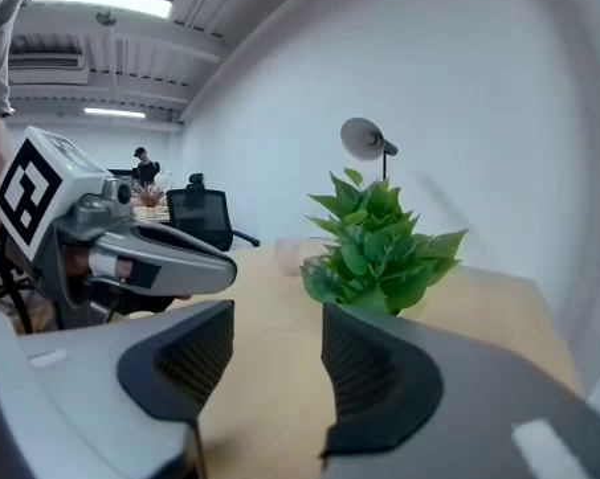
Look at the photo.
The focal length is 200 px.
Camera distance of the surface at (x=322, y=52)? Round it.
Relative to the camera, the surface at (x=322, y=52) sits at a depth of 0.91 metres.

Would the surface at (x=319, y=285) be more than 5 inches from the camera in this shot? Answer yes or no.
Yes.

